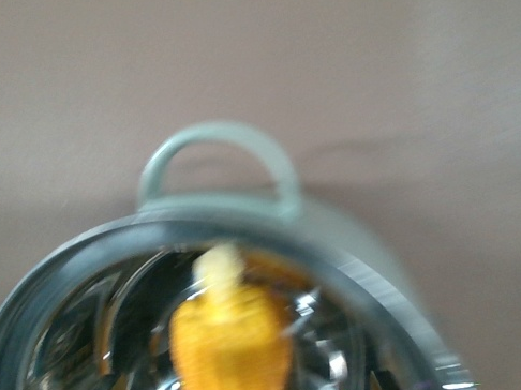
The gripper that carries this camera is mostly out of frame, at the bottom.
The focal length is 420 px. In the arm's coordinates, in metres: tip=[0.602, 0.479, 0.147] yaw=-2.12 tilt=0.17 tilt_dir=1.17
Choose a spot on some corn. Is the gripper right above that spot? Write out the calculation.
Corn: pixel (231, 350)
Where the gripper would land: (261, 353)
Offset right in the picture ~ -0.013 m
Offset up in the picture ~ 0.002 m
Picture right, in the arm's axes = (cos(yaw), sin(yaw)) = (cos(-2.12), sin(-2.12)) = (-0.522, -0.853)
Picture up, in the arm's axes = (-sin(yaw), cos(yaw)) = (0.853, -0.522)
Move = offset right * picture right + offset up * picture up = -0.013 * (-0.522, -0.853) + 0.002 * (0.853, -0.522) = (0.008, 0.010) m
Target = tip + move = (0.602, 0.479) + (0.008, 0.010) = (0.610, 0.489) m
Distance to move = sqrt(0.008**2 + 0.010**2) = 0.013 m
Lined up (within 0.02 m)? 0.013 < 0.02, so yes
